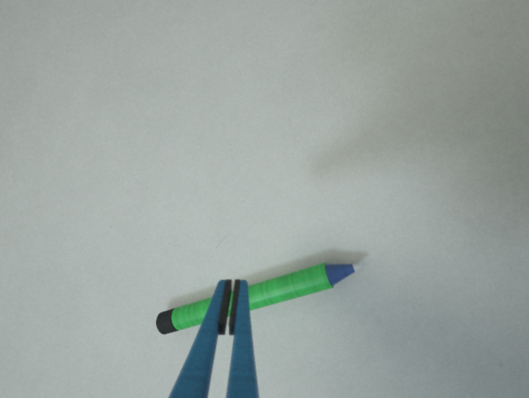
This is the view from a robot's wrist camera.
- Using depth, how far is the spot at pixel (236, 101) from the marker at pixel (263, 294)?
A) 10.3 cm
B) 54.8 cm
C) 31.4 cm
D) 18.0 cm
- A)
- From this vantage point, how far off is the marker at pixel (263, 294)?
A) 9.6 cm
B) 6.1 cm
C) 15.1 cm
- C)
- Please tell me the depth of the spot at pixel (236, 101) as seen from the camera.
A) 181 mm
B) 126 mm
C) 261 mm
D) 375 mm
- A)
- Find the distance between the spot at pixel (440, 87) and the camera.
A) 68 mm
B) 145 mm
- B)
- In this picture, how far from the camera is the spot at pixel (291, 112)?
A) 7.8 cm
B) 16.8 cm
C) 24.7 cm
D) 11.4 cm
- B)
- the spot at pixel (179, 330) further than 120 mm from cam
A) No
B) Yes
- B)
